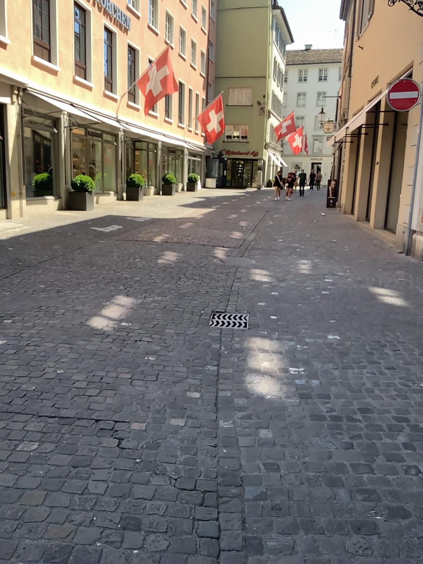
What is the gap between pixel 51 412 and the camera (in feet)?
9.44

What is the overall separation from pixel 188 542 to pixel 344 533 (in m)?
0.61

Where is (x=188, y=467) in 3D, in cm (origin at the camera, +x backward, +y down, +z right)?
(-242, 88, -11)

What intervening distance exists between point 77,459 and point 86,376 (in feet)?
3.42

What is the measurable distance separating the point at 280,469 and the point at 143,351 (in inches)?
72.5

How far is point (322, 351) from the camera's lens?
162 inches

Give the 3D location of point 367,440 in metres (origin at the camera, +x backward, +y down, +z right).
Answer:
(-2.68, 0.84, 0.82)

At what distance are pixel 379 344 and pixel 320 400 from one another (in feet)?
4.37

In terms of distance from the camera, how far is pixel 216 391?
3303 millimetres

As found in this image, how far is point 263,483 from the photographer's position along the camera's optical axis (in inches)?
91.1

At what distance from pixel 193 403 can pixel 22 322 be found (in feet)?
6.88

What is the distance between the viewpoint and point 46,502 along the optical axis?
210cm

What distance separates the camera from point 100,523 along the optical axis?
199 cm

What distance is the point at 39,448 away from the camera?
2508 mm

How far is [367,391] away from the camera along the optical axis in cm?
331

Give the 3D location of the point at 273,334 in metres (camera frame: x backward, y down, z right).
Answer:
(-4.54, 0.47, 0.56)

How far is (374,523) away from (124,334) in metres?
2.76

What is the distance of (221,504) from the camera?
2155 millimetres
